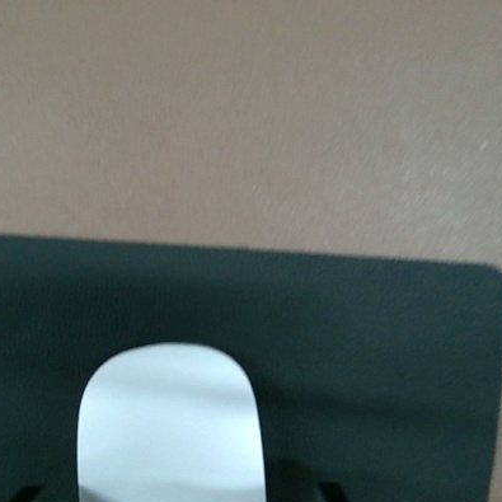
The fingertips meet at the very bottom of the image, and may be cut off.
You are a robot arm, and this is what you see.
distance from fingertips to the white mouse - 1.1 centimetres
